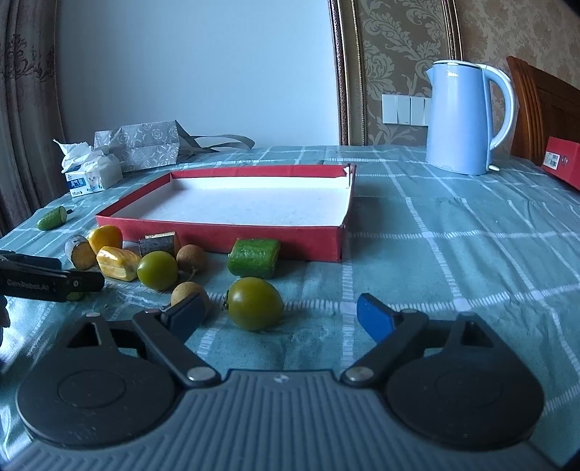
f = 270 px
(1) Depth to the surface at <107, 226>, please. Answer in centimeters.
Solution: 25.5cm from the camera.
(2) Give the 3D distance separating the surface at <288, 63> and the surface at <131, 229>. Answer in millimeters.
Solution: That's roughly 697mm.
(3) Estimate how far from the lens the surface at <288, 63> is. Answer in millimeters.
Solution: Estimated at 715mm.
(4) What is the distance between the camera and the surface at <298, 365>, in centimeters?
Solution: The depth is 14.4cm.
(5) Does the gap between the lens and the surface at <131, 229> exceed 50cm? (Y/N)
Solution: N
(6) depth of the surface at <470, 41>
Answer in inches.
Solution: 21.8in.
